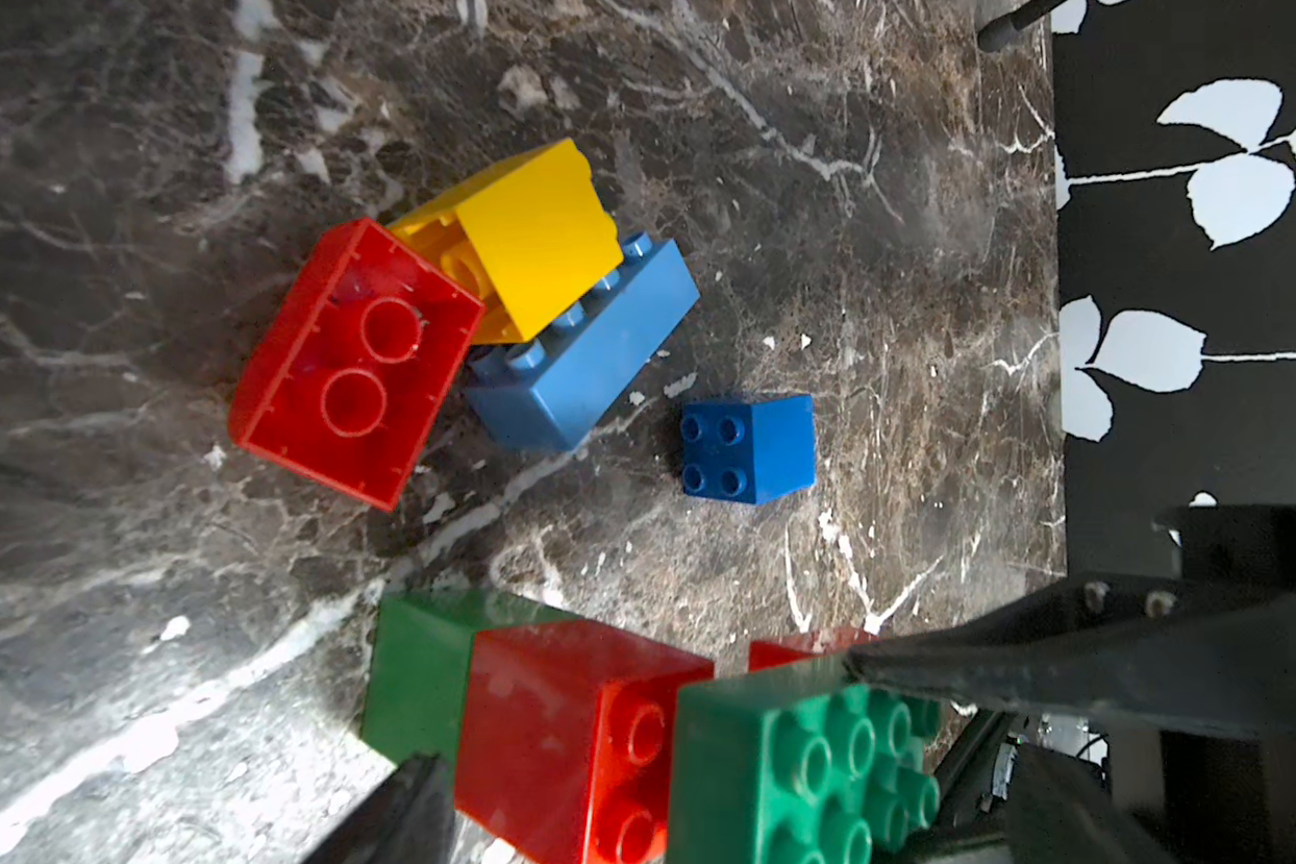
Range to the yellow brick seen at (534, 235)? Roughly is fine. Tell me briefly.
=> Estimated at 6 inches.
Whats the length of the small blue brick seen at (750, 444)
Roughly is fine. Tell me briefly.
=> I make the small blue brick seen at (750, 444) about 2 inches.
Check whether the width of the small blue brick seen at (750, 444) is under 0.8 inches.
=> no
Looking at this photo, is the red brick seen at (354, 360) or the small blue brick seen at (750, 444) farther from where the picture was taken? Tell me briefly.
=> The small blue brick is deeper.
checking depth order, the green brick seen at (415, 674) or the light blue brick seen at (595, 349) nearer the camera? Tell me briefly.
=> The closer one is the green brick.
